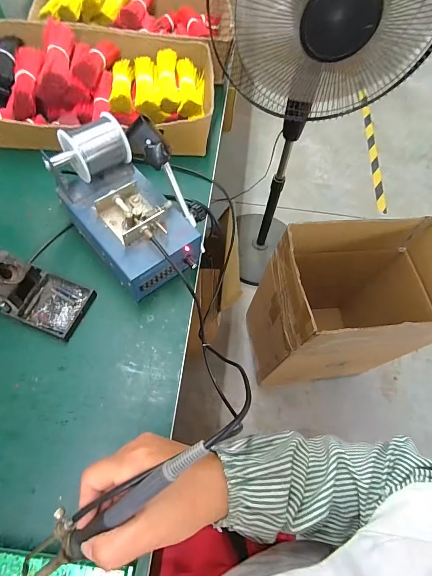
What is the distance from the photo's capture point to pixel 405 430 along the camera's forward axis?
3.824 feet

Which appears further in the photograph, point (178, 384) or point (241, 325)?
point (241, 325)

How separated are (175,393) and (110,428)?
0.275 ft

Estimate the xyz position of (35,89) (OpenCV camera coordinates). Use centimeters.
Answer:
(-30.0, -33.0, 52.5)

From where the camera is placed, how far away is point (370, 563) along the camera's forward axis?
215 mm

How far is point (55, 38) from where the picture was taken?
1.788ft

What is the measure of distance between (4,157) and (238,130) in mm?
1637

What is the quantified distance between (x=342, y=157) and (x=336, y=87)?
1347 millimetres

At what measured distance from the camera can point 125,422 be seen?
0.376 meters

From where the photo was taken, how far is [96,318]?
43.1 centimetres

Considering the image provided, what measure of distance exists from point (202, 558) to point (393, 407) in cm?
107.7

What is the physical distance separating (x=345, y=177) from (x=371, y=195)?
192 mm

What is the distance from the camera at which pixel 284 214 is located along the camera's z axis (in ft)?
4.769

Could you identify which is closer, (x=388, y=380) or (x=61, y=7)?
(x=61, y=7)

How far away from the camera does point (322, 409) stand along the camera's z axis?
112.5cm

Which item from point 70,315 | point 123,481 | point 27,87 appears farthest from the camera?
point 27,87

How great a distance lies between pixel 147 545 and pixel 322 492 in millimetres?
145

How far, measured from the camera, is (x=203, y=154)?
58.7 cm

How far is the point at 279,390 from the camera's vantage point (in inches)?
45.56

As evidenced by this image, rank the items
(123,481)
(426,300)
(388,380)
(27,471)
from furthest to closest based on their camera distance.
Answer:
(388,380) → (426,300) → (27,471) → (123,481)

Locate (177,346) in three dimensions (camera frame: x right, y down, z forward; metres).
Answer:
(-0.051, 0.077, 0.421)

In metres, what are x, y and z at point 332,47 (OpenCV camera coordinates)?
(0.202, -0.416, 0.548)

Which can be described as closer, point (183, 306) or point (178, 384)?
point (178, 384)
